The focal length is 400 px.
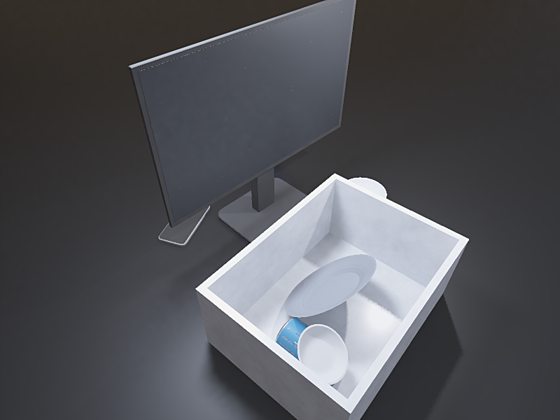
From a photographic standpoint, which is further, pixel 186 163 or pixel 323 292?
pixel 323 292

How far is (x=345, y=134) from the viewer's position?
1.305m

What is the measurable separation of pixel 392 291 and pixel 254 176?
0.394 meters

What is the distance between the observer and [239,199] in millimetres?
1060

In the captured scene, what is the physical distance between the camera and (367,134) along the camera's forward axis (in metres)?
1.305

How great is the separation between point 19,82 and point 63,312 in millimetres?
1158

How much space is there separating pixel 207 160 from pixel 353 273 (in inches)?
14.44

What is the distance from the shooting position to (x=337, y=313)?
819 millimetres

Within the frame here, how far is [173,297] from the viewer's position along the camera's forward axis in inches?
33.41

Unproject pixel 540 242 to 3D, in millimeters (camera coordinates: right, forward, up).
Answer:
(626, 969, -78)

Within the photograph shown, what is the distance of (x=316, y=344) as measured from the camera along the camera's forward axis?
0.678 m

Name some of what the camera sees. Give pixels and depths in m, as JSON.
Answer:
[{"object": "plate", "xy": [330, 285], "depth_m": 0.816}, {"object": "bowl", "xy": [323, 353], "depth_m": 0.676}, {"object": "monitor", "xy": [244, 112], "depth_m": 0.792}]

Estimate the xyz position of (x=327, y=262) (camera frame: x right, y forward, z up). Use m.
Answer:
(0.107, 0.916, -0.120)

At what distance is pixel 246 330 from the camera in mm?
609

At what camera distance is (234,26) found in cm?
201.1

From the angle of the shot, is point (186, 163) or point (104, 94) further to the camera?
point (104, 94)

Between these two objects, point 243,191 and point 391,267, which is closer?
point 391,267

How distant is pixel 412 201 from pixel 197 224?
565 mm
